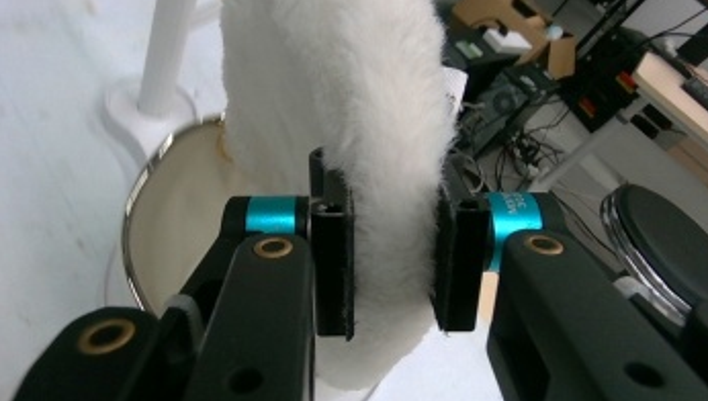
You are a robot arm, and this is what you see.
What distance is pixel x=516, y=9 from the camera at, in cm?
The camera is separated from pixel x=516, y=9 by 246.4 cm.
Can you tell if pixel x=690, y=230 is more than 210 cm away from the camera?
No.
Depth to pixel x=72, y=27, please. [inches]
The distance from the camera to pixel x=72, y=27 is 12.6 in.
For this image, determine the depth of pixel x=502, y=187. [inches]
The depth of pixel x=502, y=187 is 67.6 in.
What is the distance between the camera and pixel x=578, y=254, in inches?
Pixel x=578, y=254 is at a depth of 2.8 in.
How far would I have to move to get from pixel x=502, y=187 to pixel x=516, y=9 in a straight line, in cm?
The distance separating pixel x=502, y=187 and pixel x=516, y=9 is roughly 129.5 cm.
